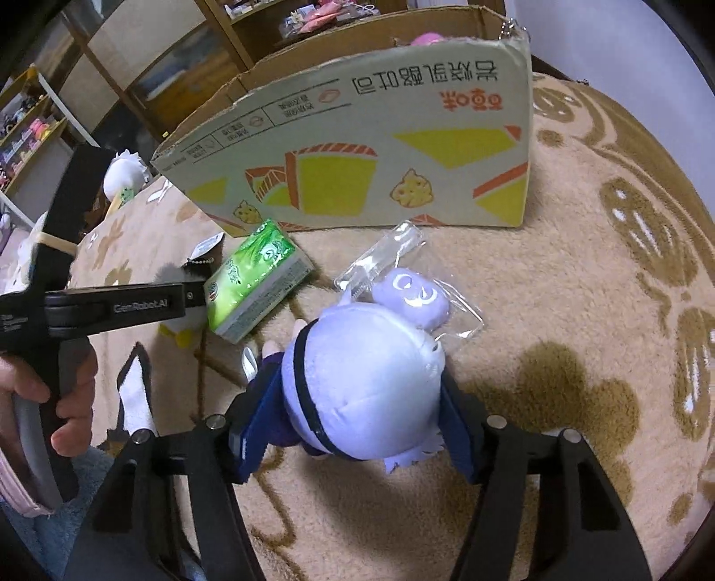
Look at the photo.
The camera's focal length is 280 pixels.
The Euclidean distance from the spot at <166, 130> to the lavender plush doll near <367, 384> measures 184 centimeters.
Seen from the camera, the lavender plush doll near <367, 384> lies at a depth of 9 centimeters.
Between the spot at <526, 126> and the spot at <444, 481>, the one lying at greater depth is the spot at <444, 481>.
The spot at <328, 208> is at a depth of 17 centimeters.
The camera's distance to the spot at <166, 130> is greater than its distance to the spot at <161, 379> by 93 centimeters.
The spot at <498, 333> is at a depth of 13 centimeters.
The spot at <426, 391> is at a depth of 9 centimeters.
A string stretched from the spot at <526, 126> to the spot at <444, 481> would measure 16 centimeters.
